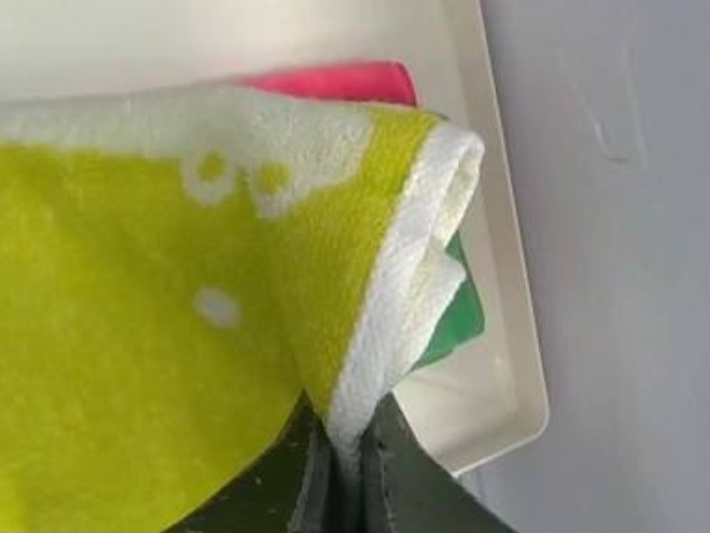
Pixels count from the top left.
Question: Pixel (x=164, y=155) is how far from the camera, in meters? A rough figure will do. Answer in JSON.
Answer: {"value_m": 0.17}

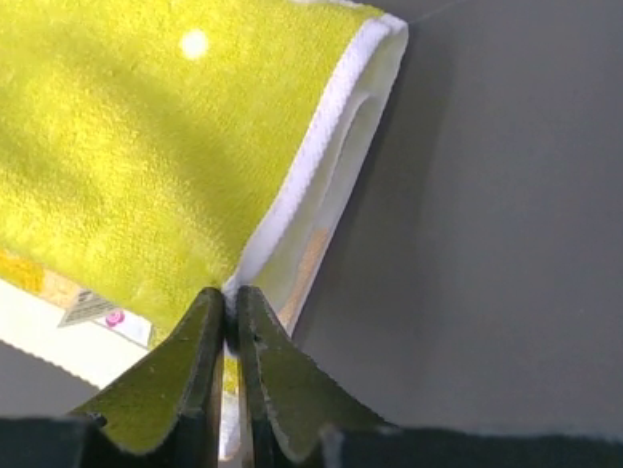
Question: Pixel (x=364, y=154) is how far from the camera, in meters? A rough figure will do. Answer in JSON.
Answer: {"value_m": 0.19}

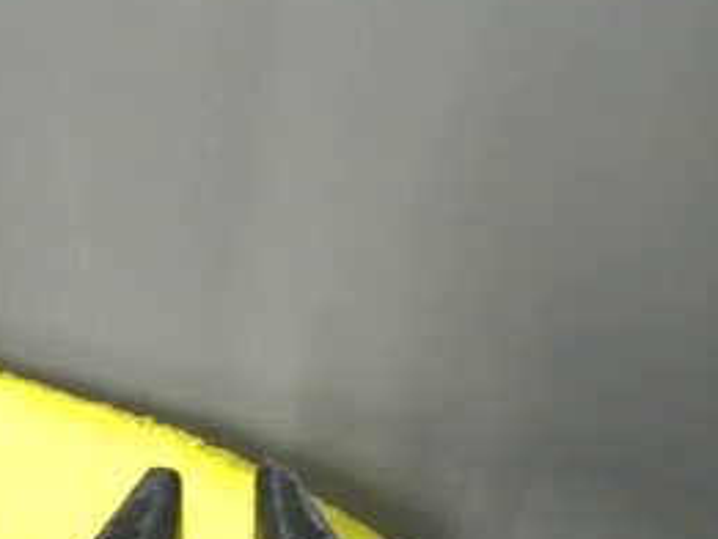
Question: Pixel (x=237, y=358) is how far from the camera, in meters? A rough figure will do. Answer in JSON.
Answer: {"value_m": 0.20}

